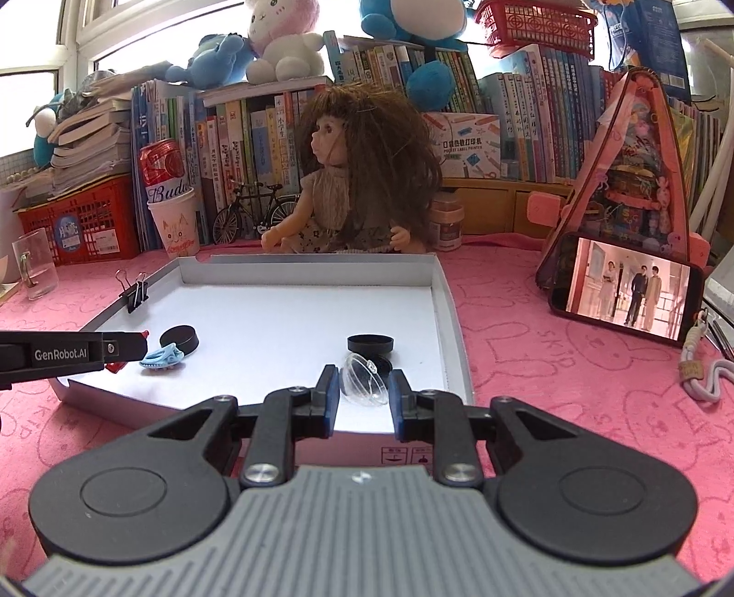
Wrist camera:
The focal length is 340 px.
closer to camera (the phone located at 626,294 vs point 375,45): The phone located at 626,294
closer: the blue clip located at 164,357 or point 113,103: The blue clip located at 164,357
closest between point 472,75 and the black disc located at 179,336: The black disc located at 179,336
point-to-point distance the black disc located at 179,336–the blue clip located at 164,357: 29 mm
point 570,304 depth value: 280 mm
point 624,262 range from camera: 252 mm
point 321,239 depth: 426 mm
